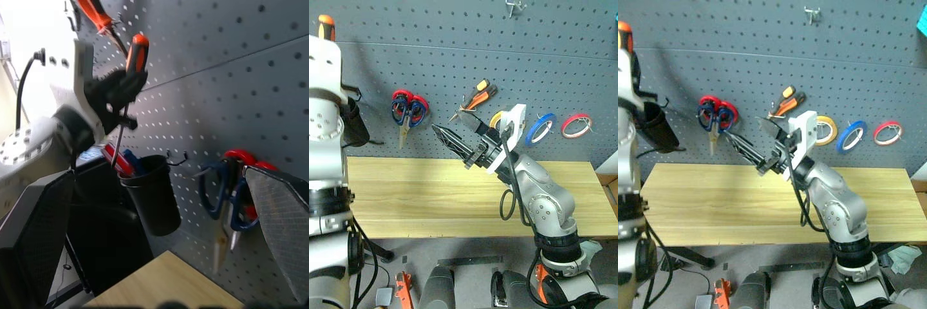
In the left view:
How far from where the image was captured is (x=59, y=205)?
8.4cm

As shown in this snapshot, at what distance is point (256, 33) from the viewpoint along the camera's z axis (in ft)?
0.771

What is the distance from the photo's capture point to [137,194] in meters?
0.381

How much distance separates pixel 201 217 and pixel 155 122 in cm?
18.2

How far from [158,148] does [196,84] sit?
173mm

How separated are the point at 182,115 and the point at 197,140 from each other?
0.139ft

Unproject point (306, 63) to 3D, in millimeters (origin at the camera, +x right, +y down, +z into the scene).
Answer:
(122, -73, 212)

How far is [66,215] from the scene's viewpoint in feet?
0.299

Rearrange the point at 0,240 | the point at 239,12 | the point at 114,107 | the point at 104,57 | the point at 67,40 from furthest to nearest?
the point at 104,57 → the point at 114,107 → the point at 239,12 → the point at 67,40 → the point at 0,240

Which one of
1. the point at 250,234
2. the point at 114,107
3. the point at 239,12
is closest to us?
the point at 239,12

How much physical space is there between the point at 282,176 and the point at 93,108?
0.210m

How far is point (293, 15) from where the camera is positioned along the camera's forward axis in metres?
0.205

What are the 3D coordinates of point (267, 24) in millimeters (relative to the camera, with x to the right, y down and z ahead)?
(97, -111, 224)

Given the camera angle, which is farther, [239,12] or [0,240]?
[239,12]

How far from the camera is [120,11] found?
0.393m

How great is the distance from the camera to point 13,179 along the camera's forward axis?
19.0 cm

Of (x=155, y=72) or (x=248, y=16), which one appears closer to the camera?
(x=248, y=16)

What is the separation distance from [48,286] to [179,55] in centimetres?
31.4

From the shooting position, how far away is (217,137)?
331 mm

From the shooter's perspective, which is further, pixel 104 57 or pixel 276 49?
pixel 104 57

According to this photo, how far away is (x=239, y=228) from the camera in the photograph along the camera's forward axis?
33.2cm

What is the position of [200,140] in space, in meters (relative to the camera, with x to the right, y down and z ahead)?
(0.064, -0.019, 0.364)
